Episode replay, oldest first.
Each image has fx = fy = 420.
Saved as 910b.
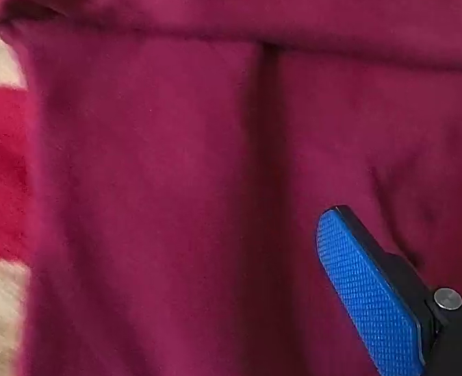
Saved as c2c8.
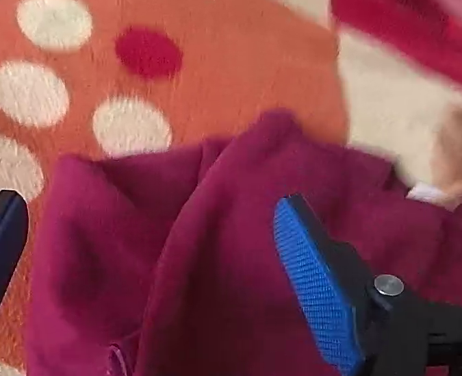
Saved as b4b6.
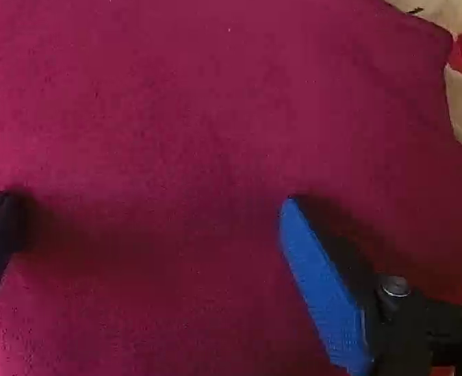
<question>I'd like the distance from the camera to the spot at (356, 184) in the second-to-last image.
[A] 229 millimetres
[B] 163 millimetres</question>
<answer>A</answer>
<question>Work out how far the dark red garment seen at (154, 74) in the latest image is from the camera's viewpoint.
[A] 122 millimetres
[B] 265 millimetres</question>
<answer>A</answer>
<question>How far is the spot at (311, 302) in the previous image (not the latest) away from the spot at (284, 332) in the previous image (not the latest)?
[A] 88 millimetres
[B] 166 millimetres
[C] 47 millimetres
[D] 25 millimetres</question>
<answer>A</answer>
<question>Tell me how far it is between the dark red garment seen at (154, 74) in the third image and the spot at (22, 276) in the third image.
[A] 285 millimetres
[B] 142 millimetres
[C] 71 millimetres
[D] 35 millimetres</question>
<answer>C</answer>
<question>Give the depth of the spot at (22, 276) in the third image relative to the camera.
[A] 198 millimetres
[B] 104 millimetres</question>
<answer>B</answer>
